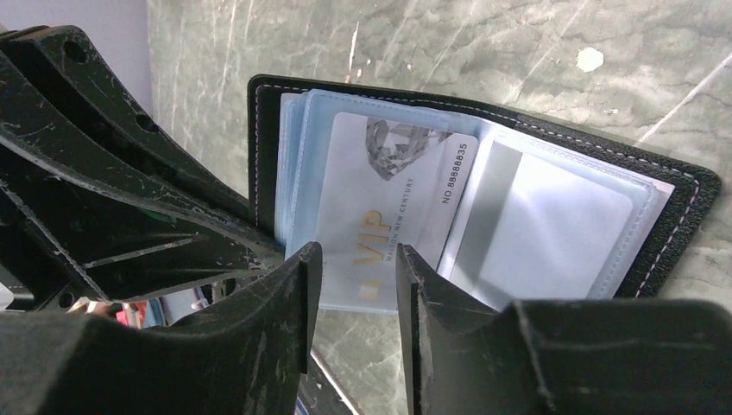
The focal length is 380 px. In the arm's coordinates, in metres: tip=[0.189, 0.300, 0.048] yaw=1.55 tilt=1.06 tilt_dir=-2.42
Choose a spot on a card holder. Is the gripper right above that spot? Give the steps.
Card holder: pixel (692, 181)
Going straight down, the gripper lands at: (359, 252)
Error right in the image ≈ 0.093 m
Error up in the image ≈ 0.034 m
Image right, in the arm's axes = (cos(yaw), sin(yaw)) = (cos(1.55), sin(1.55)) = (0.021, 1.000)
Image up, in the arm's axes = (-sin(yaw), cos(yaw)) = (-1.000, 0.021)
Move = error right · image right + error up · image up = 0.093 · (0.021, 1.000) + 0.034 · (-1.000, 0.021) = (-0.032, 0.094) m
New position = tip + move = (0.189, 0.300) + (-0.032, 0.094) = (0.157, 0.394) m
Distance to move = √((-0.032)² + 0.094²) = 0.099 m
Lined up (within 0.02 m)? 0.099 ≥ 0.02, so no
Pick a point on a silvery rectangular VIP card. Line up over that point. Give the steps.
Silvery rectangular VIP card: pixel (397, 164)
Going straight down, the gripper lands at: (359, 252)
Error right in the image ≈ 0.015 m
Error up in the image ≈ 0.035 m
Image right, in the arm's axes = (cos(yaw), sin(yaw)) = (cos(1.55), sin(1.55)) = (0.021, 1.000)
Image up, in the arm's axes = (-sin(yaw), cos(yaw)) = (-1.000, 0.021)
Move = error right · image right + error up · image up = 0.015 · (0.021, 1.000) + 0.035 · (-1.000, 0.021) = (-0.035, 0.016) m
New position = tip + move = (0.189, 0.300) + (-0.035, 0.016) = (0.154, 0.316) m
Distance to move = √((-0.035)² + 0.016²) = 0.038 m
Already lined up (within 0.02 m)? 0.038 ≥ 0.02, so no
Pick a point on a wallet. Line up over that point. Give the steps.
Wallet: pixel (583, 207)
Going straight down, the gripper lands at: (359, 252)
Error right in the image ≈ 0.070 m
Error up in the image ≈ 0.024 m
Image right, in the arm's axes = (cos(yaw), sin(yaw)) = (cos(1.55), sin(1.55)) = (0.021, 1.000)
Image up, in the arm's axes = (-sin(yaw), cos(yaw)) = (-1.000, 0.021)
Move = error right · image right + error up · image up = 0.070 · (0.021, 1.000) + 0.024 · (-1.000, 0.021) = (-0.023, 0.071) m
New position = tip + move = (0.189, 0.300) + (-0.023, 0.071) = (0.166, 0.371) m
Distance to move = √((-0.023)² + 0.071²) = 0.075 m
Already lined up (within 0.02 m)? 0.075 ≥ 0.02, so no
